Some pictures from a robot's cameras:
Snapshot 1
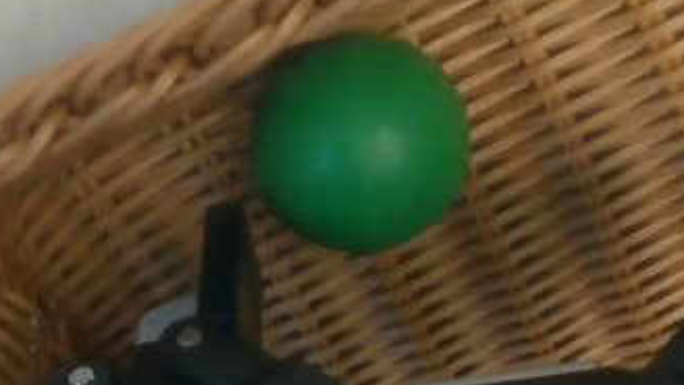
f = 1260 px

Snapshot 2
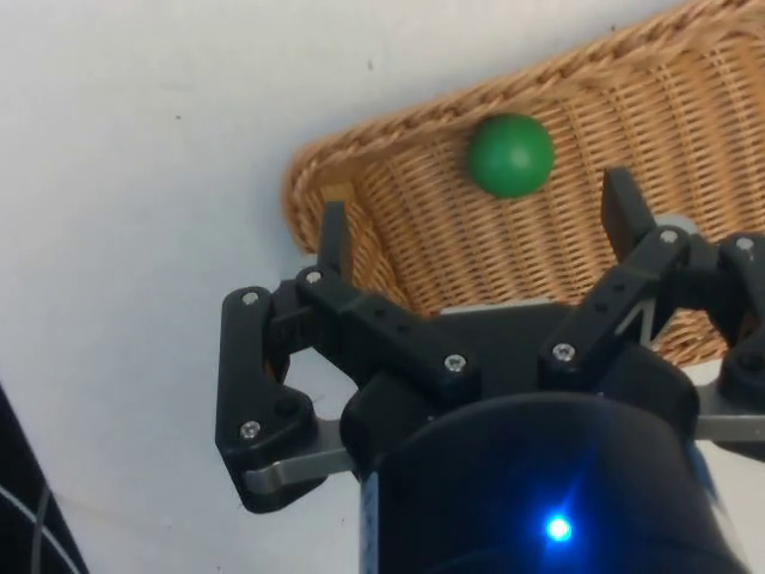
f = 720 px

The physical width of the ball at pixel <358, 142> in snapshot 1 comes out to 0.04 meters.
